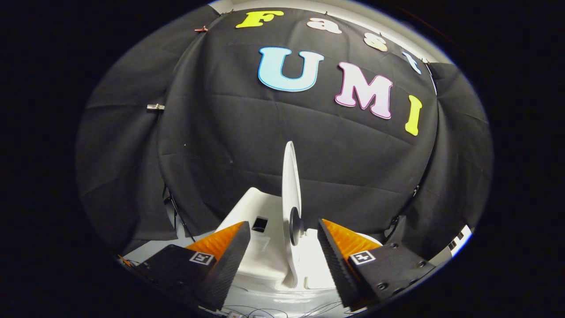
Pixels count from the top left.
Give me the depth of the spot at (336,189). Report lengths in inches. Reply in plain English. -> The depth of the spot at (336,189) is 30.2 in.
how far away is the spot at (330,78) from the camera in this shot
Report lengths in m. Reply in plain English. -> In this image, the depth of the spot at (330,78) is roughly 0.583 m.
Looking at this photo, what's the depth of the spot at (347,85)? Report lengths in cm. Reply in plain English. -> The spot at (347,85) lies at roughly 59.2 cm from the camera.
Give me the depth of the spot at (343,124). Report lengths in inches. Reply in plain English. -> In this image, the depth of the spot at (343,124) is roughly 26.0 in.
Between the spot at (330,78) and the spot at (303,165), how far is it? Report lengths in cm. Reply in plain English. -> Going straight from the spot at (303,165) to the spot at (330,78) covers 53.7 cm.
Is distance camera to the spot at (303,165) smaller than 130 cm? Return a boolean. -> true
